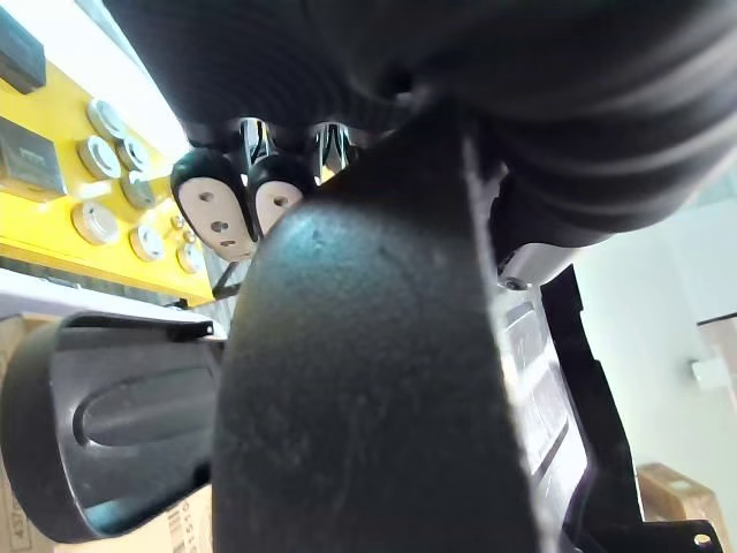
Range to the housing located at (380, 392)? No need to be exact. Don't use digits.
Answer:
fifty-two millimetres
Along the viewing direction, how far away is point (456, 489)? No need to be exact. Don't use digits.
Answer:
forty-seven millimetres
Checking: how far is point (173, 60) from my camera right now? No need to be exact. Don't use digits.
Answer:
fifty-nine millimetres
